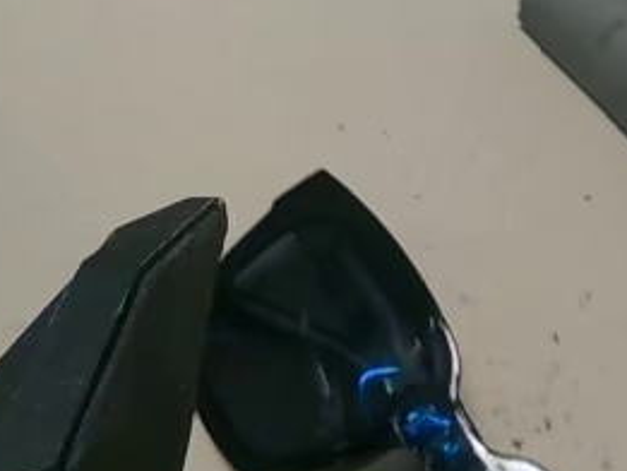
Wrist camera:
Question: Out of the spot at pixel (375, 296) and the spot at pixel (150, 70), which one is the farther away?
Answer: the spot at pixel (150, 70)

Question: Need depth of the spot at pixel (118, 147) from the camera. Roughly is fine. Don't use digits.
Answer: nine inches

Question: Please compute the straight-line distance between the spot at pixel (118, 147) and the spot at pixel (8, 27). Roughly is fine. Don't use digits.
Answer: two inches

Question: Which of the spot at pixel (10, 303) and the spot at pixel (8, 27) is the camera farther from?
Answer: the spot at pixel (8, 27)

